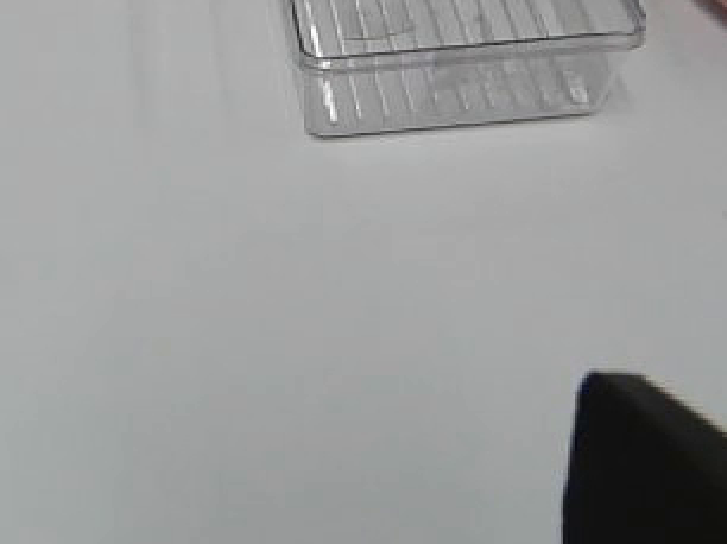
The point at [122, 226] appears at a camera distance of 439 mm.
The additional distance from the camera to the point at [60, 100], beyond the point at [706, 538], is 375 mm.
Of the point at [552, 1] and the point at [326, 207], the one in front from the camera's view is the point at [326, 207].
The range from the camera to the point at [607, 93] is 499 mm.
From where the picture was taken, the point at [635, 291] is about 445 mm away.
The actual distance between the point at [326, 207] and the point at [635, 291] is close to 115 mm.
